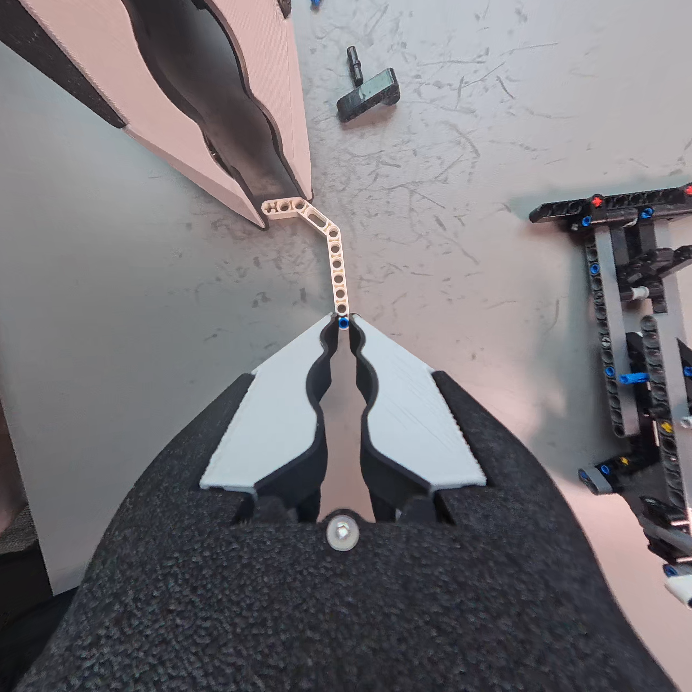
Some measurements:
viewer distance to the spot at pixel (631, 261)	146 millimetres
the spot at pixel (22, 438) camera range	167 millimetres
lens-to-spot at pixel (455, 222) distance	162 millimetres
3D distance between the spot at pixel (679, 176) and the spot at pixel (631, 261)	69 millimetres
line length the spot at pixel (455, 222) to the spot at pixel (351, 199)	59 millimetres
the spot at pixel (351, 199) observed depth	160 millimetres
